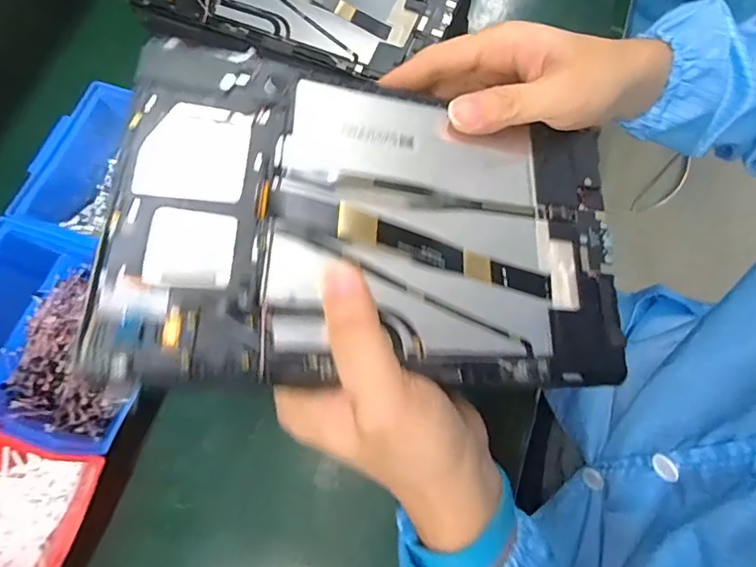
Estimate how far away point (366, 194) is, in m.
0.234
